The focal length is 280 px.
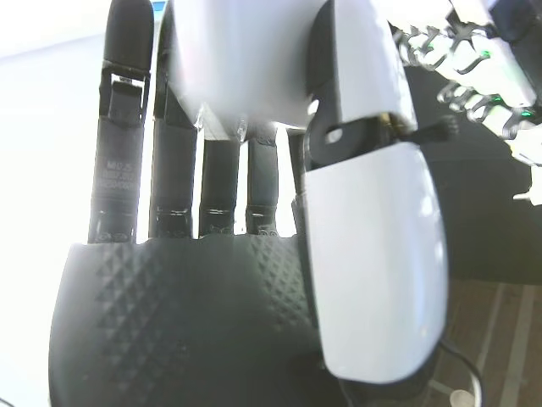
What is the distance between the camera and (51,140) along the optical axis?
0.337m

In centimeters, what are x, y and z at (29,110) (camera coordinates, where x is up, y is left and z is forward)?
(13.2, 29.1, 31.6)

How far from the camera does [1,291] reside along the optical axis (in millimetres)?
296

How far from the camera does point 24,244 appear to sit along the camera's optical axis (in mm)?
315

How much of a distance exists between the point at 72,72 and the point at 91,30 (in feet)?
0.175

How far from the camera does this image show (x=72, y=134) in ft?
1.143

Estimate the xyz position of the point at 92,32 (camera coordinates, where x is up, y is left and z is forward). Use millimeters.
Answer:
(225, 221, 322)

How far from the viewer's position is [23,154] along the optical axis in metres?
0.324

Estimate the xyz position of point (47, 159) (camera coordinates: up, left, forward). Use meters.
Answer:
(0.079, 0.286, 0.339)

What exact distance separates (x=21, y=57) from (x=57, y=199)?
0.161m

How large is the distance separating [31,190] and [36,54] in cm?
15.4

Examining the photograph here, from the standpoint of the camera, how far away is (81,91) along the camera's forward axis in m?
0.342

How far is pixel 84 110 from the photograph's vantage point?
34.9cm

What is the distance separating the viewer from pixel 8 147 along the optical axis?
31.5 cm

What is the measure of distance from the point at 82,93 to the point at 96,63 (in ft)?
0.137

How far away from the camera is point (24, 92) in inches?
12.16
